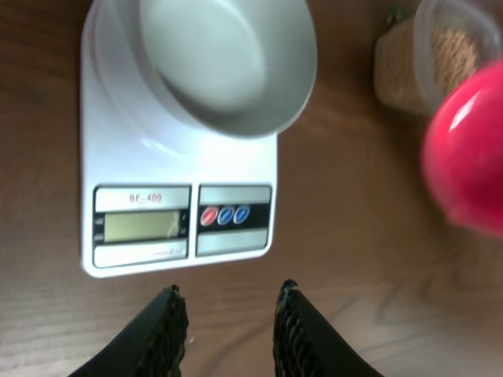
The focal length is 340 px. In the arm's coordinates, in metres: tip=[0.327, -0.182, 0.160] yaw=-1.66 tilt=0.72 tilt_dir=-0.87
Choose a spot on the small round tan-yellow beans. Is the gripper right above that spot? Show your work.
Small round tan-yellow beans: pixel (457, 47)
Where the gripper would land: (109, 245)
Error right in the image ≈ 0.371 m
Error up in the image ≈ 0.211 m
Image right, in the arm's axes = (cos(yaw), sin(yaw)) = (cos(-1.66), sin(-1.66)) = (-0.089, -0.996)
Image up, in the arm's axes = (-sin(yaw), cos(yaw)) = (0.996, -0.089)
Move = error right · image right + error up · image up = 0.371 · (-0.089, -0.996) + 0.211 · (0.996, -0.089) = (0.177, -0.388) m
New position = tip + move = (0.327, -0.182) + (0.177, -0.388) = (0.504, -0.570) m
Distance to move = √(0.177² + (-0.388)²) = 0.426 m
Lined up (within 0.02 m)? 0.426 ≥ 0.02, so no
